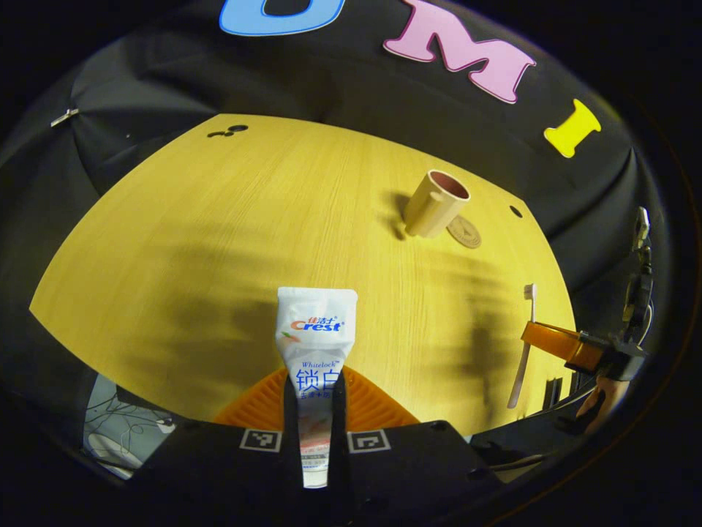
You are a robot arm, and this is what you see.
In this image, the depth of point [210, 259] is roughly twenty-five centimetres.
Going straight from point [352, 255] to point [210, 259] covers nineteen centimetres.
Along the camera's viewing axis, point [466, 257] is thirty-nine centimetres out.
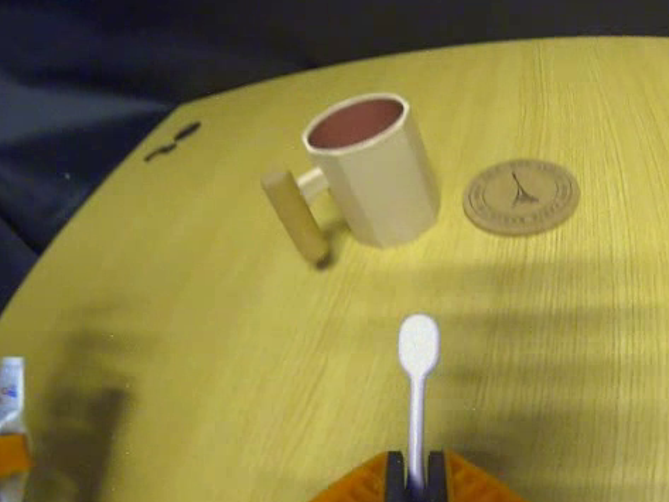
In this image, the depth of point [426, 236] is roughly thirty-eight centimetres.
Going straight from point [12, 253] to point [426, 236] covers ninety-three centimetres.
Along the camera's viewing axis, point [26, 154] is seventy-one centimetres out.
